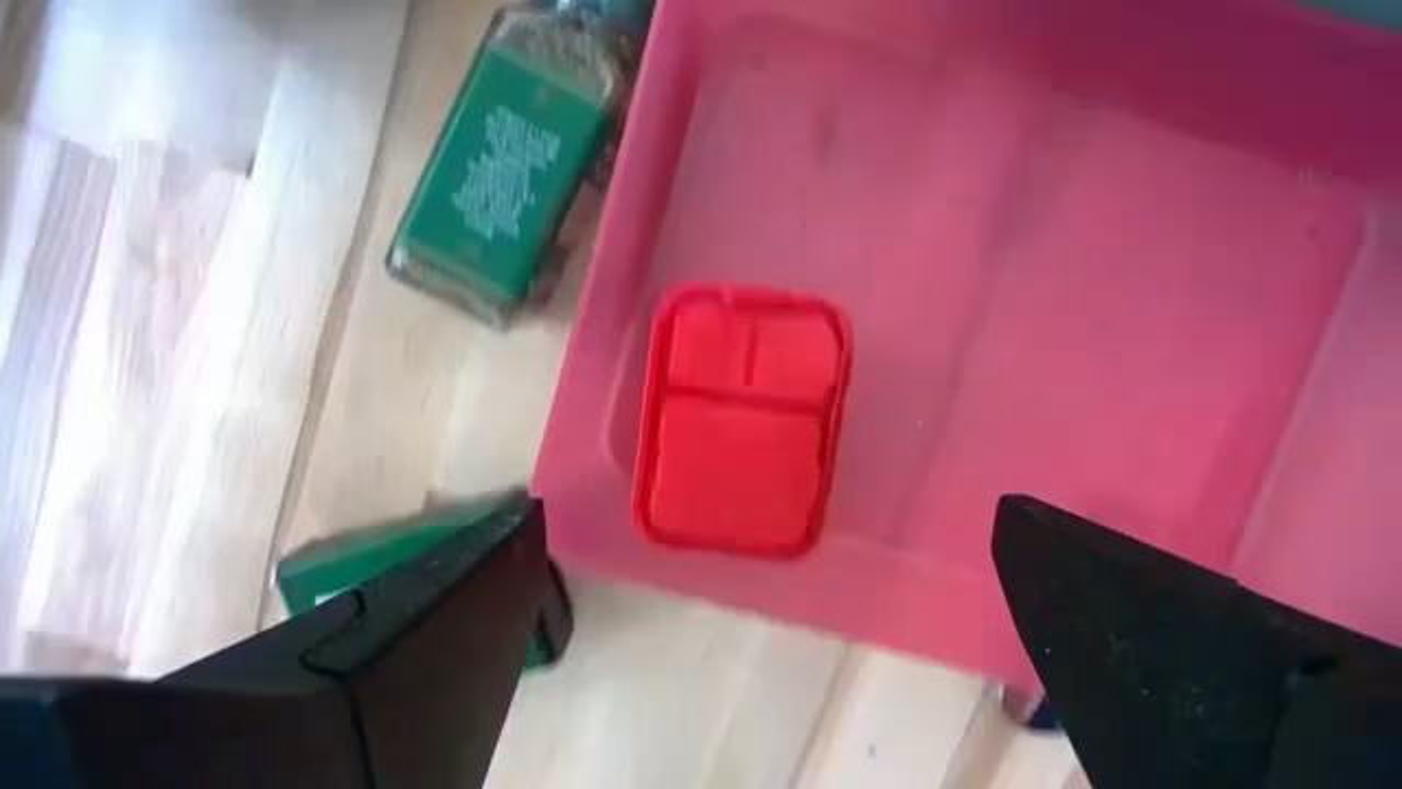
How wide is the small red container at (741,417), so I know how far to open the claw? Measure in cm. 4.7 centimetres
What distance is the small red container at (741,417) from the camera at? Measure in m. 0.167 metres
